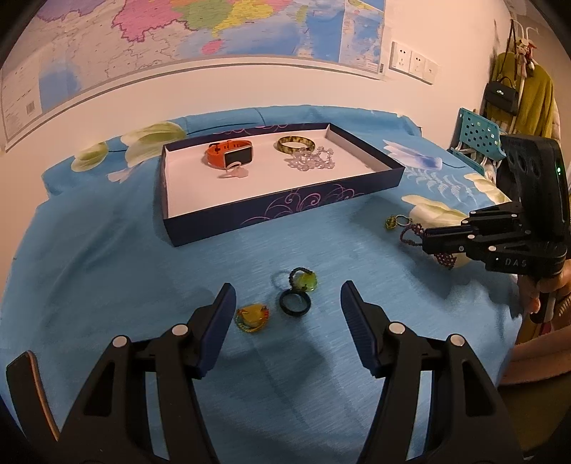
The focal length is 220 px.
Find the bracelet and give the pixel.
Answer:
(410, 234)

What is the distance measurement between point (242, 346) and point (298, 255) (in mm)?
87

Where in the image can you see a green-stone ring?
(303,280)

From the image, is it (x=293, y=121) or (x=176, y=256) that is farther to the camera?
(x=293, y=121)

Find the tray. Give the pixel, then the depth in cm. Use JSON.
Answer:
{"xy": [286, 211], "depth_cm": 21.1}

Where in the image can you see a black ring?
[294, 302]

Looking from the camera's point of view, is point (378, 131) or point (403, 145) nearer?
point (403, 145)

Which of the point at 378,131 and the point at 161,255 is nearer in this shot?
the point at 161,255

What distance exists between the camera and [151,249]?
6.66 inches

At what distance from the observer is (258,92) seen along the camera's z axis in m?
0.366

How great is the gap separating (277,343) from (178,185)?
0.694 feet

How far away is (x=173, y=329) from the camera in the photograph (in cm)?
7.3

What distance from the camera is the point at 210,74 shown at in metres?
0.302

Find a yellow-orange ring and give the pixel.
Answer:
[252, 318]

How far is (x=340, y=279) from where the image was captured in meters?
0.167

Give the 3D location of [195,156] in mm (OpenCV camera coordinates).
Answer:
(-137, -109, 296)

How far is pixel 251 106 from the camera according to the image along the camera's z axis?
379mm

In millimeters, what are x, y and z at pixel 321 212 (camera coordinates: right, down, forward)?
(35, -18, 224)

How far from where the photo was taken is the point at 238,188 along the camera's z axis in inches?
9.57

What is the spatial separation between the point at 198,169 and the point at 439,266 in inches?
12.20

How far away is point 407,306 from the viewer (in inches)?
5.89

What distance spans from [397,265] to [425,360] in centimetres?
13.1
